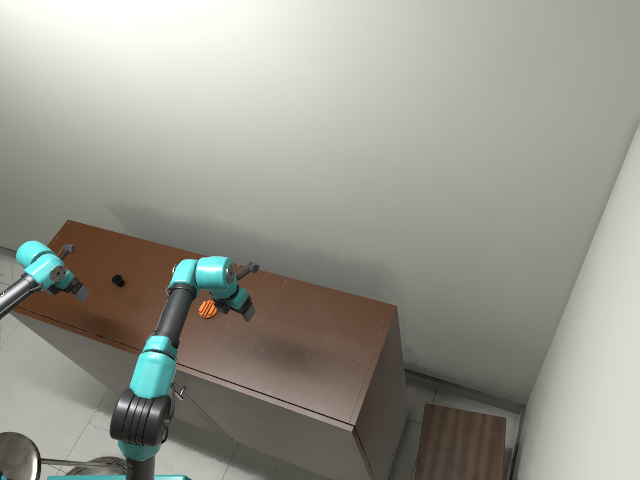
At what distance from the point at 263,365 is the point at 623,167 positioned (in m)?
1.118

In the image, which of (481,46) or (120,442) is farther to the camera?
(120,442)

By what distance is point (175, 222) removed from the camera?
2201mm

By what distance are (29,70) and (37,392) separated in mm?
1904

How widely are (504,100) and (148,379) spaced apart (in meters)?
0.964

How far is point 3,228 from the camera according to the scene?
3142mm

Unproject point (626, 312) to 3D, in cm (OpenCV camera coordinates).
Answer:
(44.3, 10.5, 77.8)

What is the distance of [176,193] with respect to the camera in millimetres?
1998

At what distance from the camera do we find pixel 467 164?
1.316m

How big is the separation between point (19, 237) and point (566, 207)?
9.868 ft

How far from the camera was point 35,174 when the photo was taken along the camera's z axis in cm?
234.6

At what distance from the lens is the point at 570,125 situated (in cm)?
111.5

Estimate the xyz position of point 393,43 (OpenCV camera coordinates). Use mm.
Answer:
(153, -408, 1118)

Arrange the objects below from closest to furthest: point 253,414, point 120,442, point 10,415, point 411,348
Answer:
1. point 120,442
2. point 253,414
3. point 411,348
4. point 10,415

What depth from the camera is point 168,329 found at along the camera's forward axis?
1.248 m

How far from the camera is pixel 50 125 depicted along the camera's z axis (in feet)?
6.386

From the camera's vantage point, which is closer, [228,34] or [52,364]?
[228,34]

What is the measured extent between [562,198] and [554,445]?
0.566 metres

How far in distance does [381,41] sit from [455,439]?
1.481m

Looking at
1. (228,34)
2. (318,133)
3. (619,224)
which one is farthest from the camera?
(318,133)

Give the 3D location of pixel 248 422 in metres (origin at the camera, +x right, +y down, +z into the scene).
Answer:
(-0.263, 0.671, 1.979)

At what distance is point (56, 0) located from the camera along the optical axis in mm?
1402

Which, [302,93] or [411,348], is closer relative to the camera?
[302,93]
